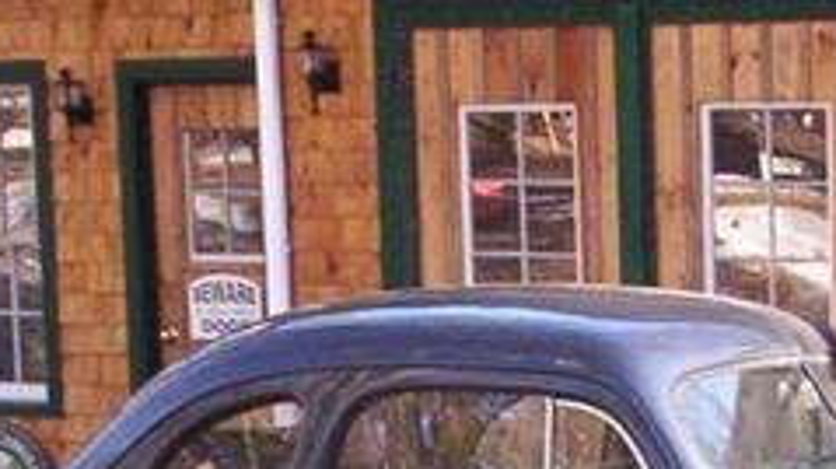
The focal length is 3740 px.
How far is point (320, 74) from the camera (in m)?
15.719
